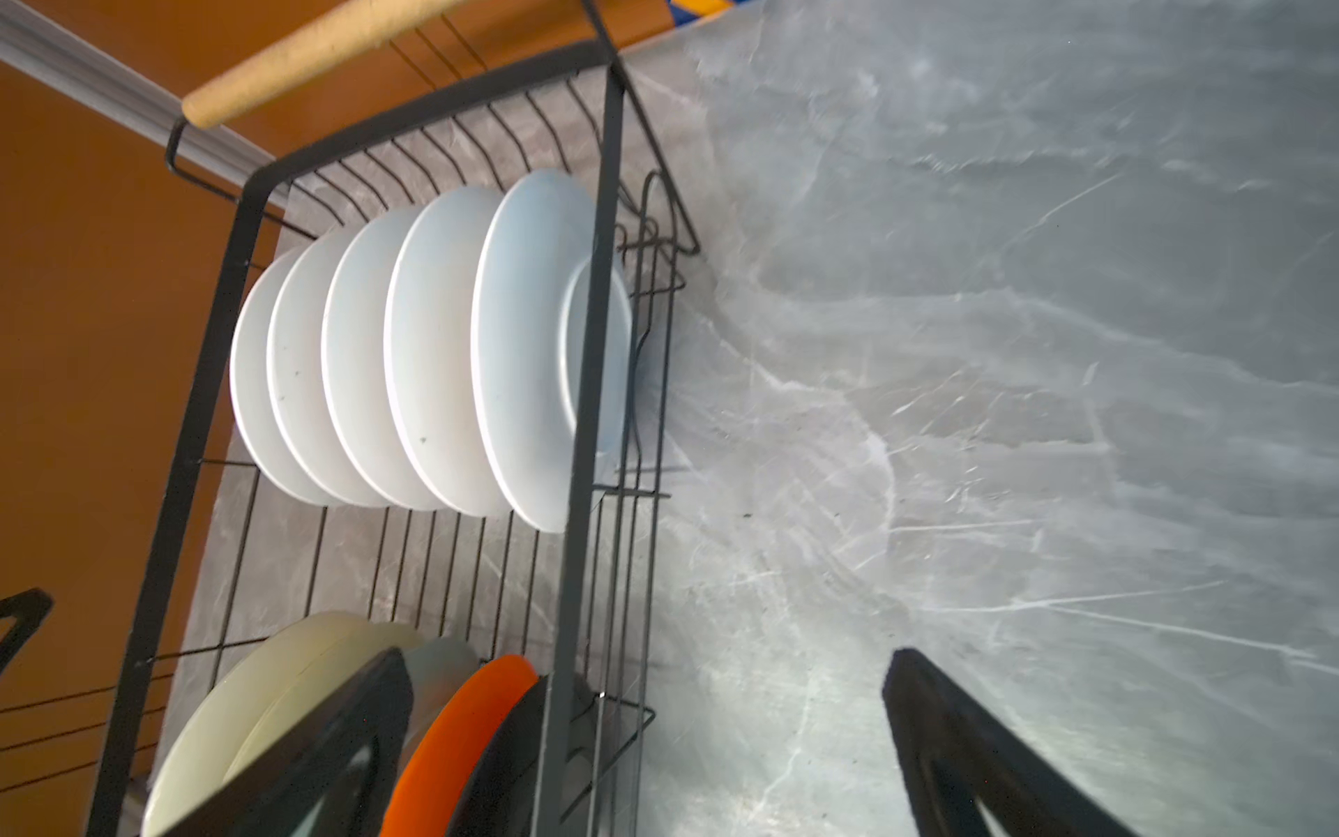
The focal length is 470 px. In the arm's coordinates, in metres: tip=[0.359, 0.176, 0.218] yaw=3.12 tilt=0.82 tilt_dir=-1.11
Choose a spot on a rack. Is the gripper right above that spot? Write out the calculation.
Rack: pixel (574, 582)
Where the gripper would land: (806, 577)
Gap right in the picture ~ -0.058 m
Gap up in the picture ~ 0.009 m
Picture right, in the arm's axes = (cos(yaw), sin(yaw)) = (cos(3.12), sin(3.12)) = (-1.000, 0.022)
Picture up, in the arm's axes = (-sin(yaw), cos(yaw)) = (-0.022, -1.000)
Move = gap right * picture right + gap up * picture up = -0.058 * (-1.000, 0.022) + 0.009 * (-0.022, -1.000) = (0.058, -0.010) m
Goal = tip + move = (0.359, 0.176) + (0.058, -0.010) = (0.417, 0.166) m
Distance to move = sqrt(0.058**2 + (-0.010)**2) = 0.059 m
Lined up (within 0.02 m)? 0.059 >= 0.02, so no
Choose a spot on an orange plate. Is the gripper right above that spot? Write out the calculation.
Orange plate: pixel (429, 786)
Where the gripper would land: (806, 577)
Gap right in the picture ~ -0.141 m
Gap up in the picture ~ -0.073 m
Picture right, in the arm's axes = (cos(yaw), sin(yaw)) = (cos(3.12), sin(3.12)) = (-1.000, 0.022)
Picture up, in the arm's axes = (-sin(yaw), cos(yaw)) = (-0.022, -1.000)
Move = gap right * picture right + gap up * picture up = -0.141 * (-1.000, 0.022) + (-0.073) * (-0.022, -1.000) = (0.143, 0.070) m
Goal = tip + move = (0.359, 0.176) + (0.143, 0.070) = (0.502, 0.246) m
Distance to move = sqrt(0.143**2 + 0.070**2) = 0.159 m
Lined up (within 0.02 m)? 0.159 >= 0.02, so no
